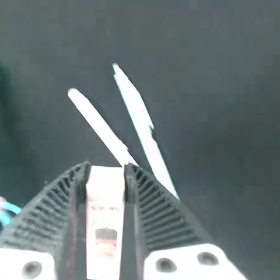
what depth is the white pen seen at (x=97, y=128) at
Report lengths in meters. I'd estimate 0.267 m.
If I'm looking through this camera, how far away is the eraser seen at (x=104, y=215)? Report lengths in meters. I'd estimate 0.127 m.
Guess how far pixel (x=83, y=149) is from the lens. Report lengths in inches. It's roughly 10.4 in from the lens.
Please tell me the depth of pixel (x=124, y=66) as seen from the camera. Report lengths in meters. It's 0.284 m away.
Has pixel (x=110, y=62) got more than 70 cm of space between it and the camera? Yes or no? no
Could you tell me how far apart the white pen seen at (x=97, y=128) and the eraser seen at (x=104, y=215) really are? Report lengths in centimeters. Just about 15.0 cm.
